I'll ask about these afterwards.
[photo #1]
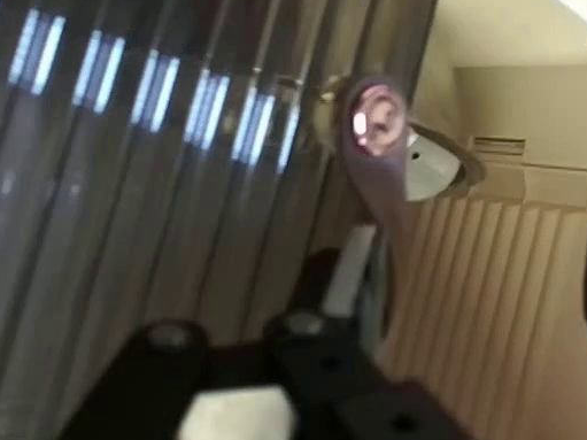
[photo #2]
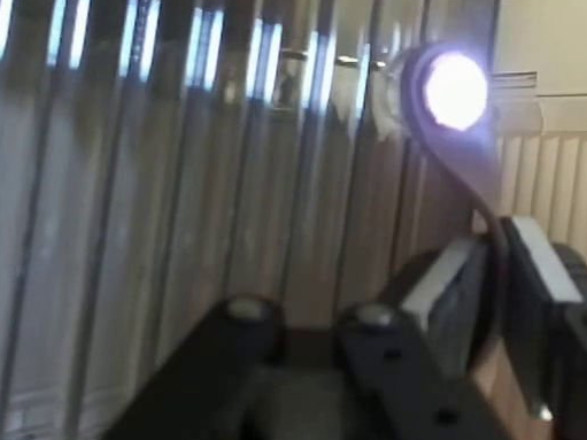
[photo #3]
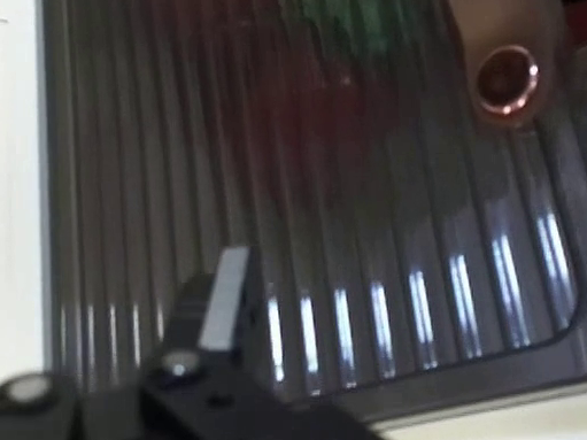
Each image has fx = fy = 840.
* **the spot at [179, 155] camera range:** 28 cm
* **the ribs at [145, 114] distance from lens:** 29 cm
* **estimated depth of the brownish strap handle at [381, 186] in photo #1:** 18 cm
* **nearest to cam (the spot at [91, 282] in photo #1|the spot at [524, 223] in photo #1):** the spot at [91, 282] in photo #1
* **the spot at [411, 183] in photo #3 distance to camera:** 22 cm
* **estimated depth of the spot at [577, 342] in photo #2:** 12 cm
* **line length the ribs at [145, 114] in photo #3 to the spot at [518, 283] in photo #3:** 15 cm
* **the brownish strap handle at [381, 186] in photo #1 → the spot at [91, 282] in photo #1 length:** 7 cm
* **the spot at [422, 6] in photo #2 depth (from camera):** 18 cm
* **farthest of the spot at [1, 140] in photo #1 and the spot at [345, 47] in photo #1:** the spot at [345, 47] in photo #1
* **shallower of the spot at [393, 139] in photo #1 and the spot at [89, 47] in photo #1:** the spot at [89, 47] in photo #1
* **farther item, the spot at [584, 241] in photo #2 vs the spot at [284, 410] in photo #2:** the spot at [584, 241] in photo #2
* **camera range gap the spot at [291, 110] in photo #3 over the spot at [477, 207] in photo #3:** 4 cm
